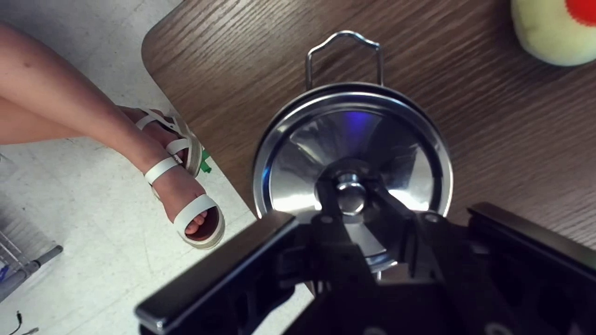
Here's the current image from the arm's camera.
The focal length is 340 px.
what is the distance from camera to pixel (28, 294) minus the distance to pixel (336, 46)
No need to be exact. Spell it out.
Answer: Forty inches.
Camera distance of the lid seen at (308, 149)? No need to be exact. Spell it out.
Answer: Seven inches.
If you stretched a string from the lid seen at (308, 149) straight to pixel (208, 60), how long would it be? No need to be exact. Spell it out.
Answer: Three inches.
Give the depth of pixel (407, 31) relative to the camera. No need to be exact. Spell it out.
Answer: Seven inches.
